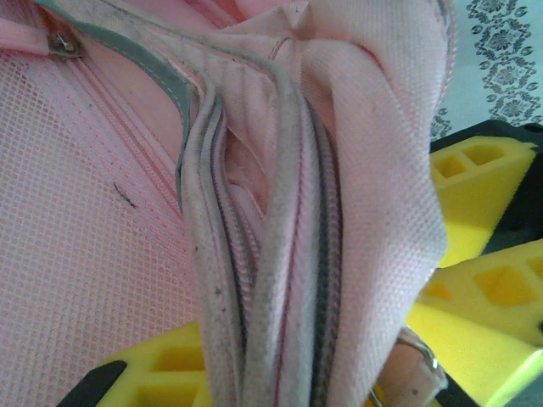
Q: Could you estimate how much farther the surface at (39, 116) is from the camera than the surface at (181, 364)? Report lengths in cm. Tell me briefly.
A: The surface at (39, 116) sits 6.8 centimeters further back.
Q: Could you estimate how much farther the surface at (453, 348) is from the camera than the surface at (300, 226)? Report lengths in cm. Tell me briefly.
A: The surface at (453, 348) sits 2.0 centimeters further back.
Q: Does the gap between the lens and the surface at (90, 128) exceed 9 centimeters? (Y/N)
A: Y.
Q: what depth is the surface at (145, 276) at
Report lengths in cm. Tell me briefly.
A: The camera is 12.6 centimeters from the surface at (145, 276).
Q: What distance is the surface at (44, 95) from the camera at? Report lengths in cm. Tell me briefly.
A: Depth: 14.3 centimeters.
